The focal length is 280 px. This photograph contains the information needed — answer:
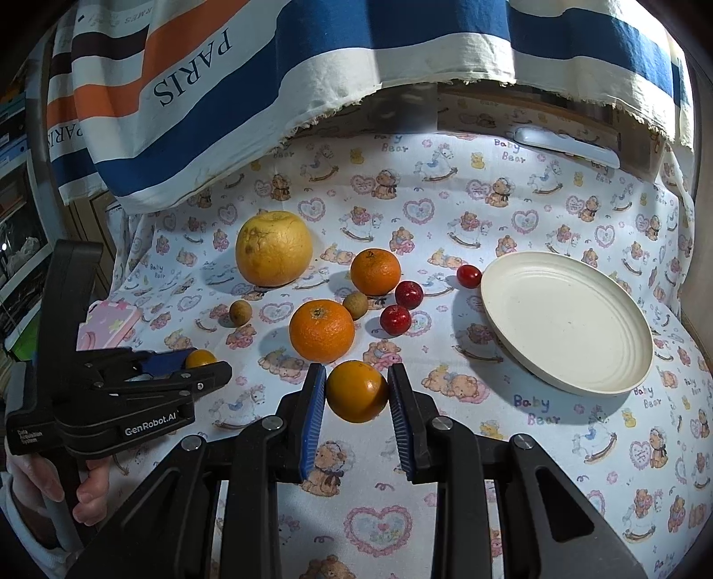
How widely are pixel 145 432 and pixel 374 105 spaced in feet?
1.166

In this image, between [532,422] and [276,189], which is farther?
[276,189]

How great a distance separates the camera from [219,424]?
169mm

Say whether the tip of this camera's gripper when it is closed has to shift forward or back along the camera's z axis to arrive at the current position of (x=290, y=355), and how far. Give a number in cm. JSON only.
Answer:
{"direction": "forward", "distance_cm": 9.1}

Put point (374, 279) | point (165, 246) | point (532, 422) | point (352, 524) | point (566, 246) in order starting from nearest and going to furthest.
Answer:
point (352, 524)
point (532, 422)
point (374, 279)
point (566, 246)
point (165, 246)

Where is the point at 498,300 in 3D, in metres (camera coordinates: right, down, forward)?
(0.133, 0.000, 0.233)

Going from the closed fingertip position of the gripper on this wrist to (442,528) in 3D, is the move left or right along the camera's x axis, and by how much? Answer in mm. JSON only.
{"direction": "right", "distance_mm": 17}

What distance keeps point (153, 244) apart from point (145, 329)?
20.9 cm

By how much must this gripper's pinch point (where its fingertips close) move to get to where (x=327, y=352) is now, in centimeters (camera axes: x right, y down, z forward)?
(-2.2, 0.1, 6.4)

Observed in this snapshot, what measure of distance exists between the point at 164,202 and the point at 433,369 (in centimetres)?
35.8

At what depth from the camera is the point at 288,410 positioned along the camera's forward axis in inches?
3.32

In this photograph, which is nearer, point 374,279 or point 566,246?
point 374,279

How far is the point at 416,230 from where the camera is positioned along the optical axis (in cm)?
31.7

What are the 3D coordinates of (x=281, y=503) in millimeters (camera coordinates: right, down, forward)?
(-44, 120, 124)

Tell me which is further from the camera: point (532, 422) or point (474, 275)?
point (474, 275)

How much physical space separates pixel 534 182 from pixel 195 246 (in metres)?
0.483

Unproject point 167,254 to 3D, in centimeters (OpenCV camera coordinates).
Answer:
(-32.9, -7.9, 38.9)

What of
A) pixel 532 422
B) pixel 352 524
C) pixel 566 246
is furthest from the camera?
pixel 566 246

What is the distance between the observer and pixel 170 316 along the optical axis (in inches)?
10.95

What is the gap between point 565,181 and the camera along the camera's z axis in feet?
0.740

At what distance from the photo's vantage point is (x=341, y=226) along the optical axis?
335 millimetres

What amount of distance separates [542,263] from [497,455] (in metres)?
0.278

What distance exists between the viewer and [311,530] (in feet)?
0.364

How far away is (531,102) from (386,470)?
1.671ft

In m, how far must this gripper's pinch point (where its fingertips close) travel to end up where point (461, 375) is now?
0.099

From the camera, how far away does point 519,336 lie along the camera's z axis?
7.90 inches

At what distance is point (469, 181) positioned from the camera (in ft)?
0.863
